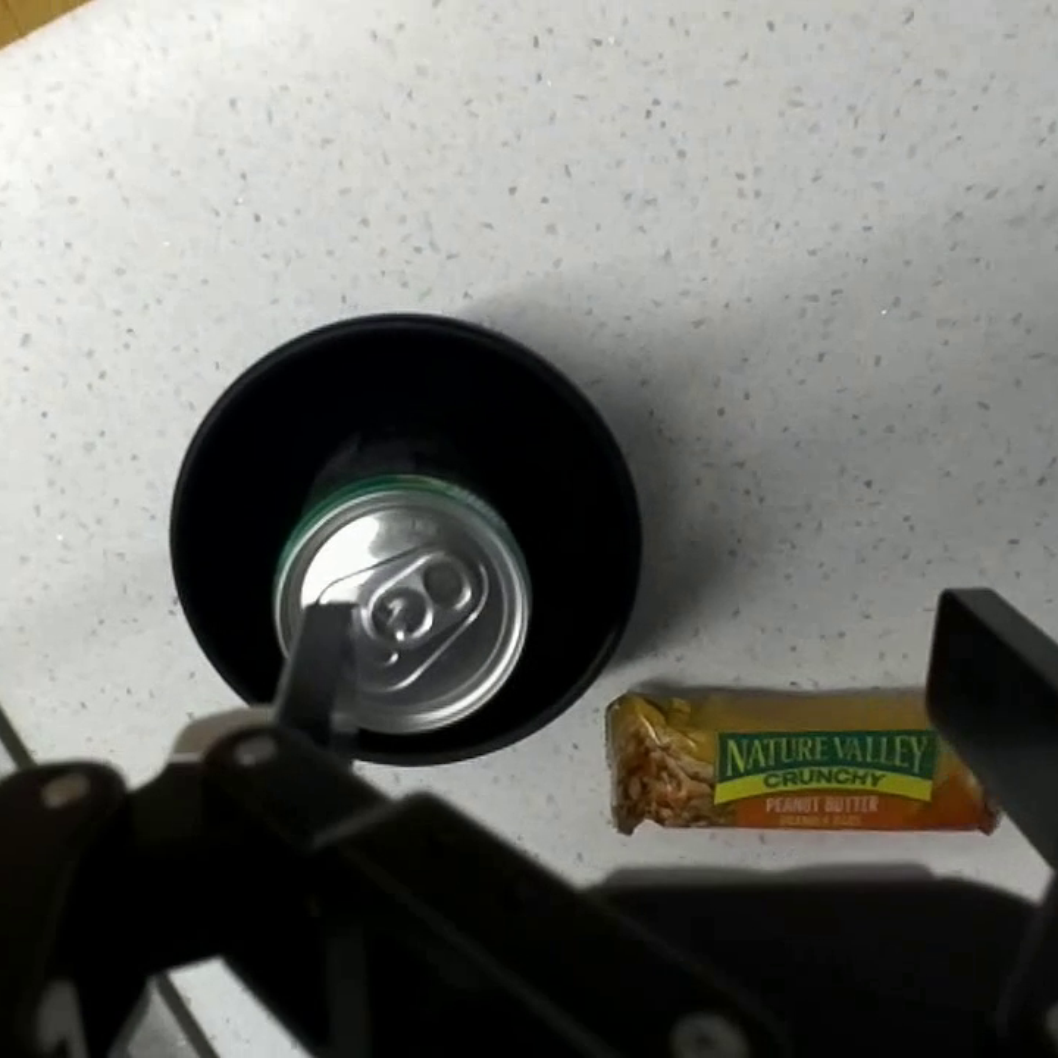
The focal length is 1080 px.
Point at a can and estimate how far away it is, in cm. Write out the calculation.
Position in the image: (403, 545)
Edges: (312, 505), (499, 688)
Size in the image = √((499 - 312)² + (688 - 505)²) = 262 px
Real size ≈ 5.9 cm
Depth = focal length · real size / size in the image = 1080 · 5.9 / 262 = 24.3 cm
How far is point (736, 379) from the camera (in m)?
0.316
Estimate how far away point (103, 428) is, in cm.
33.0
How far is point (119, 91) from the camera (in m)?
0.300
